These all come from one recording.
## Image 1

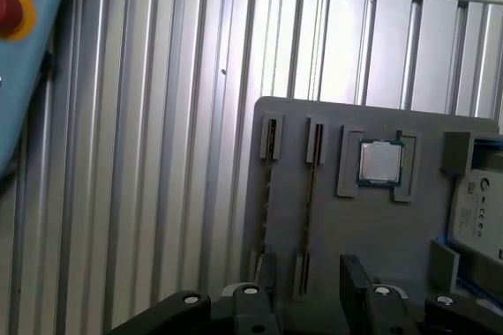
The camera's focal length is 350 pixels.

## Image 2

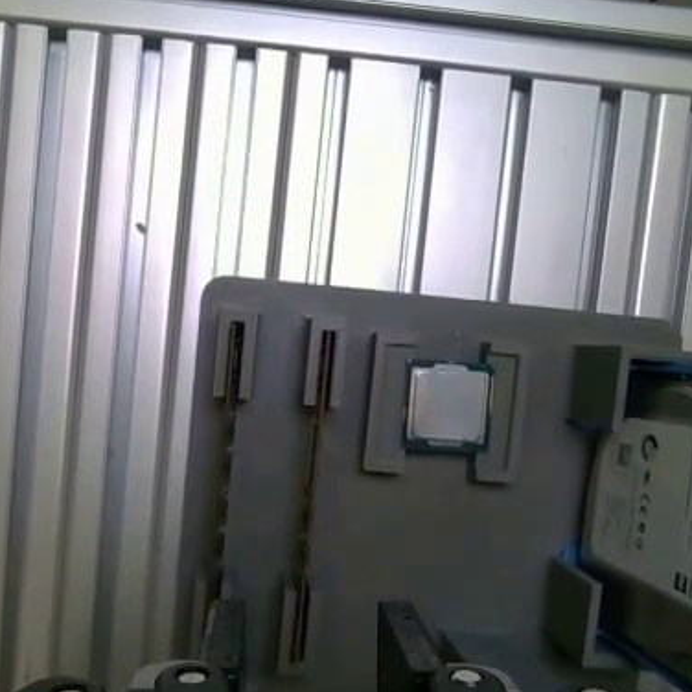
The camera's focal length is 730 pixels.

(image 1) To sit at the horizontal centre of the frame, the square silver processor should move left.
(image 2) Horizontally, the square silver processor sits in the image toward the right.
